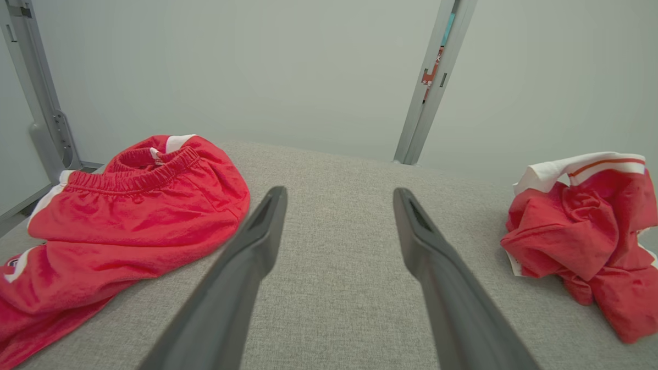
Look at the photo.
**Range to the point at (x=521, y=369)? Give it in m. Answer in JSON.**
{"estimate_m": 0.051}

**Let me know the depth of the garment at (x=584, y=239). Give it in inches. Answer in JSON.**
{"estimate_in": 8.8}

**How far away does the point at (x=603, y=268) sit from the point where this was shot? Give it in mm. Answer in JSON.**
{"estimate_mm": 239}

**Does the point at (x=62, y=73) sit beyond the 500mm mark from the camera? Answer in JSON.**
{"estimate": true}

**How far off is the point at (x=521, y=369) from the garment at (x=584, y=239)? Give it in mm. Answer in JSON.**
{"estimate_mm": 251}

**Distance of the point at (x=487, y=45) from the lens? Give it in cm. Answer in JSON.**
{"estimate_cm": 63.2}

